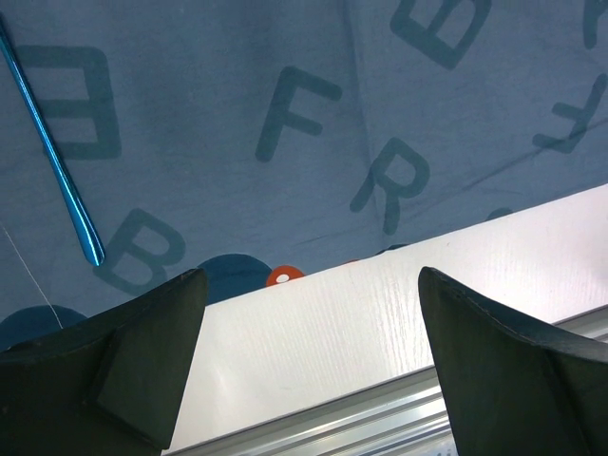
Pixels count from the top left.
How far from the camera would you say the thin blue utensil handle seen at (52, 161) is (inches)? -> 8.1 inches
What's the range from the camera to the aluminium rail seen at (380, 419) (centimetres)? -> 36.1 centimetres
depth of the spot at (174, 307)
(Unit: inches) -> 4.6 inches
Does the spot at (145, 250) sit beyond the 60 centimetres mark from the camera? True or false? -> false
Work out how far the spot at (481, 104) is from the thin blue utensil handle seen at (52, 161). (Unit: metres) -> 0.264 metres
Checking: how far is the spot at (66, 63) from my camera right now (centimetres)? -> 18.7 centimetres
